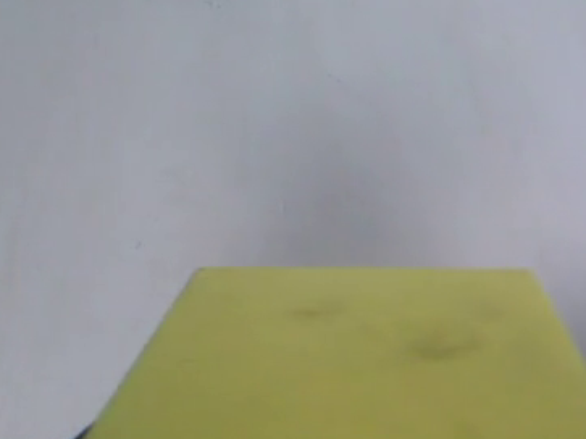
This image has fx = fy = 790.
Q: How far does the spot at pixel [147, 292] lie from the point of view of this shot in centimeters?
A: 33.0 cm
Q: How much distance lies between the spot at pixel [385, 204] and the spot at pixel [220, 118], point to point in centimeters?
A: 10.9 cm
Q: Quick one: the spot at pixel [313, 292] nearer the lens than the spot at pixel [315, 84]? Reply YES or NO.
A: YES
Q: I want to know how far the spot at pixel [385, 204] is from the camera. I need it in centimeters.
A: 35.8 cm
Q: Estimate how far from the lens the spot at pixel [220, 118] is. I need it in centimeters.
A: 41.8 cm
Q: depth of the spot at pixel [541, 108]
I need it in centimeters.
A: 40.2 cm
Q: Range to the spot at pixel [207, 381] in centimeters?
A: 9.2 cm
